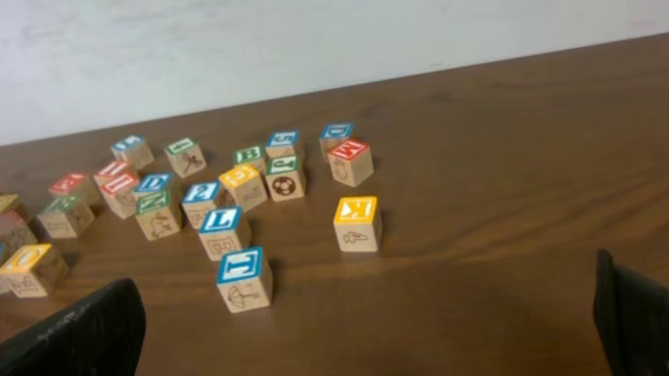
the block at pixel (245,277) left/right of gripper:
left
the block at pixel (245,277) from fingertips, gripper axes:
77 mm left, 129 mm down and 164 mm forward
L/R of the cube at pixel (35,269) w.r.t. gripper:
left
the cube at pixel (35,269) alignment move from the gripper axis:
258 mm left and 159 mm down
